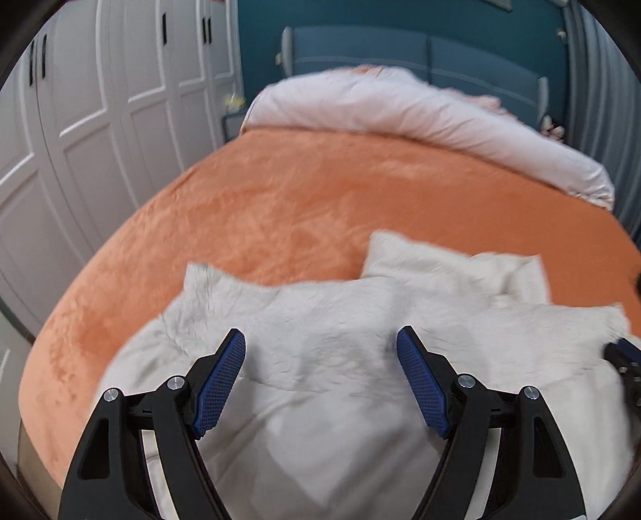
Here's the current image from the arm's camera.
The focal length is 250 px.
* **the point at x=296, y=149 distance to camera:** 635 mm
* **farther from lens, the point at x=275, y=263 or the point at x=426, y=73:** the point at x=426, y=73
* **the point at x=217, y=249 vs the point at x=182, y=337 farther:** the point at x=217, y=249
* **foreground pick, the point at x=462, y=181 vs the point at x=279, y=137:** the point at x=462, y=181
* **3D dist the point at x=426, y=73 to the point at x=462, y=181:** 1295 mm
* **3D distance between the point at x=275, y=263 and the point at x=296, y=149:** 467 mm
